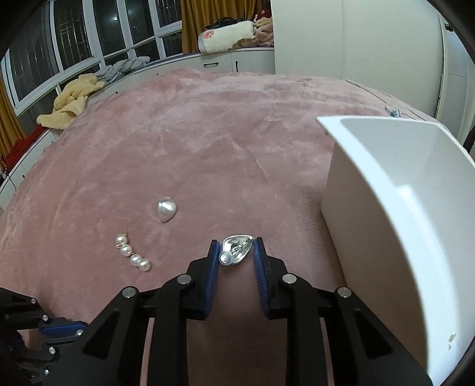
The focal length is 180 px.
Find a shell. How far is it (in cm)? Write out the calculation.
Pixel: (166, 209)
Edges: (161, 200), (171, 219)
Apparent size = √((171 - 161)² + (219 - 200)²) = 21 px
Real size ≈ 2.1 cm
Distance = focal length · real size / apparent size = 180 · 2.1 / 21 = 18.0 cm
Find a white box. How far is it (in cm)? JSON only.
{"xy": [386, 214], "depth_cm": 5.6}
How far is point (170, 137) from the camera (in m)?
0.246
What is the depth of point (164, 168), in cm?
21.0
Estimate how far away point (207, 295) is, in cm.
7.5
